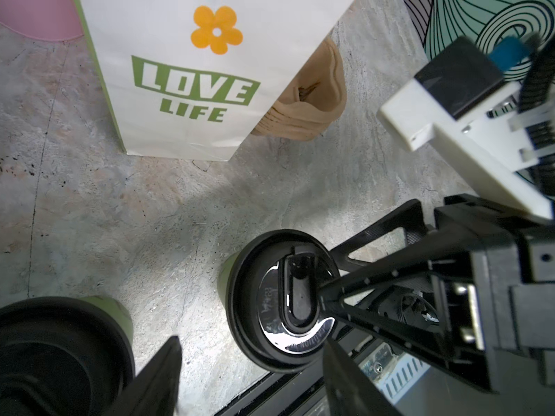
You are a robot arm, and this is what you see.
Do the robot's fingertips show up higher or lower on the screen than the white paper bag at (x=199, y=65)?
lower
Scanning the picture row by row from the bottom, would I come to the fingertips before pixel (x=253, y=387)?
no
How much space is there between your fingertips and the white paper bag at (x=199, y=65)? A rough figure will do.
14 cm
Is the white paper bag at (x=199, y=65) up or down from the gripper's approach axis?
up
